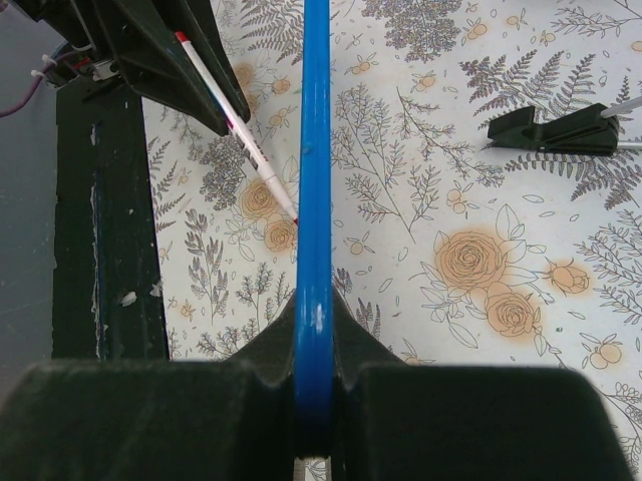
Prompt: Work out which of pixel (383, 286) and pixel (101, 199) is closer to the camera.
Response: pixel (383, 286)

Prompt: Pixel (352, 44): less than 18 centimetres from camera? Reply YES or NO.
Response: NO

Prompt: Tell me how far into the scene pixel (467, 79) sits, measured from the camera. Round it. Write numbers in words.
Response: thirty centimetres

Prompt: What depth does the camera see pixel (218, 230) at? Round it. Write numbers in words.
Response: thirty-three centimetres

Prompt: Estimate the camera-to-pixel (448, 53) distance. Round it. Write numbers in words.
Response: thirty-two centimetres

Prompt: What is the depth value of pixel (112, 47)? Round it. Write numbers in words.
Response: twenty-three centimetres

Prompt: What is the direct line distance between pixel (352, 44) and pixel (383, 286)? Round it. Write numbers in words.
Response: twenty-three centimetres

